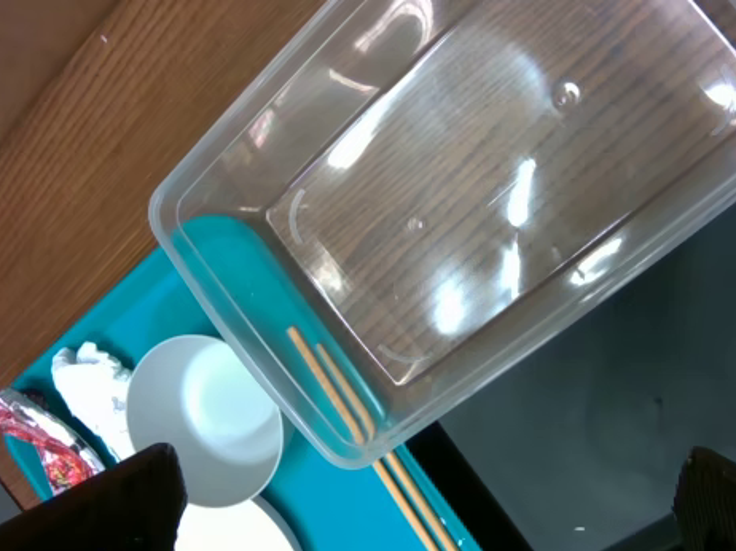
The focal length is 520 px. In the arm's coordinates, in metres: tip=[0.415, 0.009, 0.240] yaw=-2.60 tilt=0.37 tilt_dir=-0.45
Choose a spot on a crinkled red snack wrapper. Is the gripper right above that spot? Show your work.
Crinkled red snack wrapper: at (11, 414)
Going straight down, the gripper lands at: (509, 294)
Offset right in the image ≈ -0.373 m
Offset up in the image ≈ -0.101 m
Image right, in the arm's axes = (cos(yaw), sin(yaw)) = (cos(-2.60), sin(-2.60)) = (-0.857, -0.516)
Image up, in the arm's axes = (-sin(yaw), cos(yaw)) = (0.516, -0.857)
Move = offset right · image right + offset up · image up = -0.373 · (-0.857, -0.516) + (-0.101) · (0.516, -0.857) = (0.268, 0.279) m
New position = tip + move = (0.415, 0.009) + (0.268, 0.279) = (0.683, 0.288) m
Length of the move = √(0.268² + 0.279²) = 0.387 m
Lined up (within 0.02 m)? 0.387 ≥ 0.02, so no
